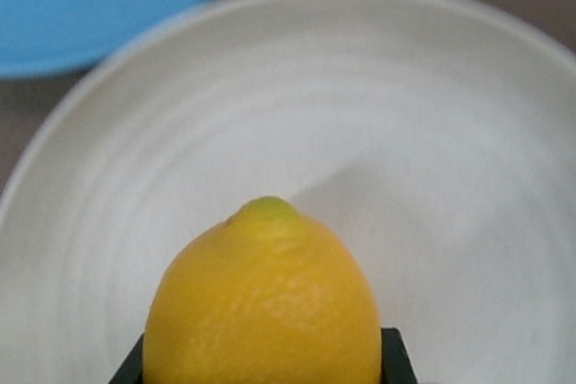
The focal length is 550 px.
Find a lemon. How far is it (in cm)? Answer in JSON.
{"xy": [263, 342], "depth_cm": 11.8}
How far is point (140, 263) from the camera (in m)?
0.188
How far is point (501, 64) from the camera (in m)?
0.175
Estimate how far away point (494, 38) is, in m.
0.174
